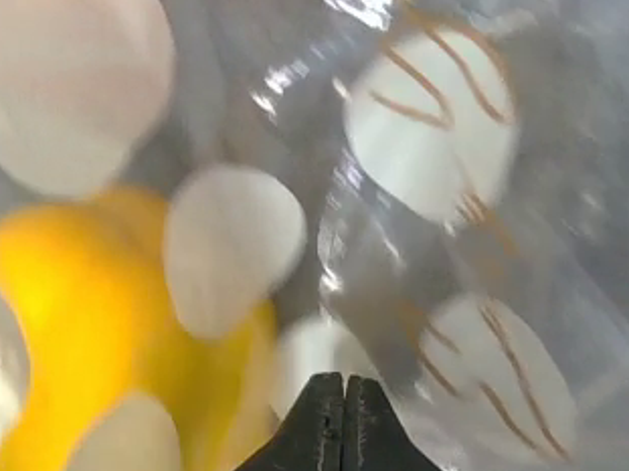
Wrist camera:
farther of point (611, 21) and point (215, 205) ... Point (215, 205).
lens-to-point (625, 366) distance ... 12.9 centimetres.
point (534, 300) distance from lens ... 13.3 centimetres.
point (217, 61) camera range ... 13.5 centimetres.
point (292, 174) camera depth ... 14.0 centimetres.
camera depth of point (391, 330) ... 14.1 centimetres.
